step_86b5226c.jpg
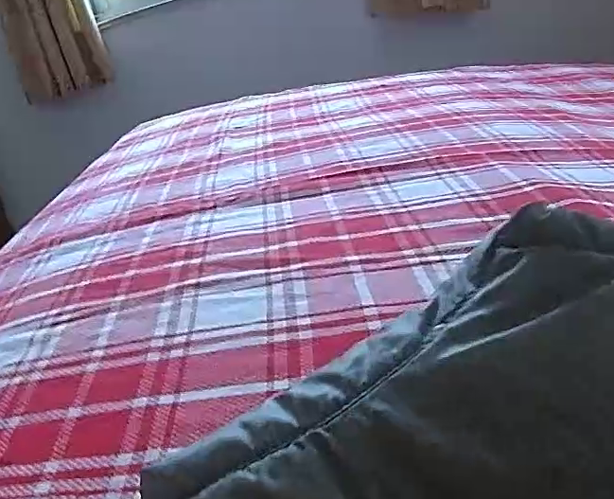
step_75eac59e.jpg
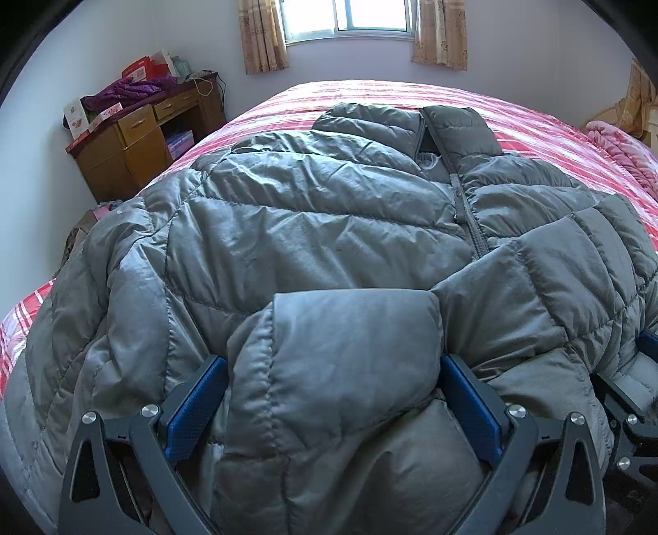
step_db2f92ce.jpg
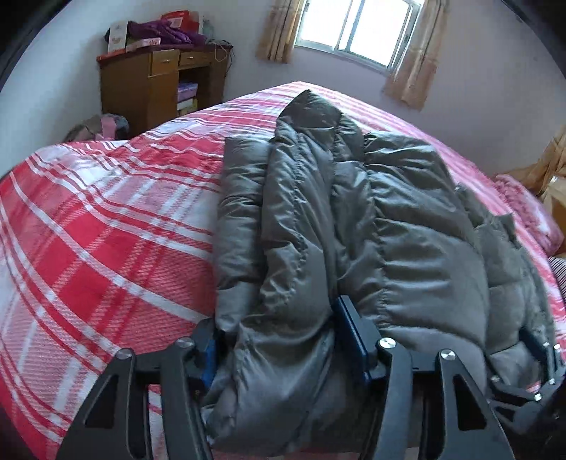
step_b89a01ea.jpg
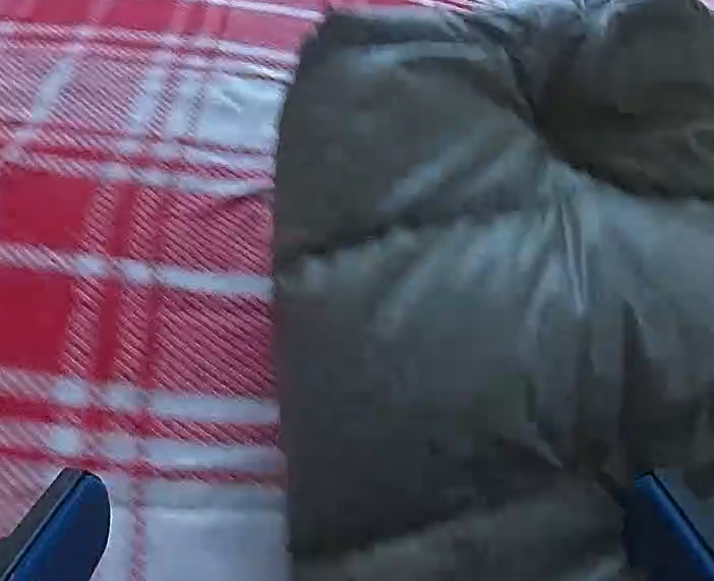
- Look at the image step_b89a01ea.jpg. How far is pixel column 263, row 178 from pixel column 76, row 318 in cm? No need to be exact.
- 8 cm.
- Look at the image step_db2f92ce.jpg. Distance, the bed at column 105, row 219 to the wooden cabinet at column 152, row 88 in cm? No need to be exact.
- 142 cm.
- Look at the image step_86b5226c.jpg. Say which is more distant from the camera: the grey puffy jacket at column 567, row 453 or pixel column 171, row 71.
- Pixel column 171, row 71.
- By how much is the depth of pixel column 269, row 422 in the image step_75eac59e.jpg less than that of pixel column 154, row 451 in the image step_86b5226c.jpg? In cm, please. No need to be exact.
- 19 cm.
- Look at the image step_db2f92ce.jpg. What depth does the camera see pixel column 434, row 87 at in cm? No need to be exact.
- 129 cm.
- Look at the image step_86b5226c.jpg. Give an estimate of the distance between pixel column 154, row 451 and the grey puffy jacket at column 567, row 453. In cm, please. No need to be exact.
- 21 cm.
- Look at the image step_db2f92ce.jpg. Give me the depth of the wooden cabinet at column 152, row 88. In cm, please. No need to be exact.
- 93 cm.
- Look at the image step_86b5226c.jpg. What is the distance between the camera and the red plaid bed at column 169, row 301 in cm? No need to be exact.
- 39 cm.
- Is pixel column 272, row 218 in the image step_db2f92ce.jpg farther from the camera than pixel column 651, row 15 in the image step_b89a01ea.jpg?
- No.
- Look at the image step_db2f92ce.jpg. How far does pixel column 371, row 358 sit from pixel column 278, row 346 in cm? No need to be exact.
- 4 cm.
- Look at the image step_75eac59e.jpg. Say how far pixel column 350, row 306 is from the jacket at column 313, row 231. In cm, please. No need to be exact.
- 5 cm.
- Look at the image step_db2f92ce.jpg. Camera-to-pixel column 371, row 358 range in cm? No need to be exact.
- 7 cm.
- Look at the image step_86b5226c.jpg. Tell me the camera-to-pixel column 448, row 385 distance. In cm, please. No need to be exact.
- 11 cm.
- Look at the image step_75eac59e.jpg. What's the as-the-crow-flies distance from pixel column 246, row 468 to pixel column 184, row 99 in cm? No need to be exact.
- 196 cm.
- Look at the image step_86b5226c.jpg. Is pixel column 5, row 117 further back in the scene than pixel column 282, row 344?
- Yes.
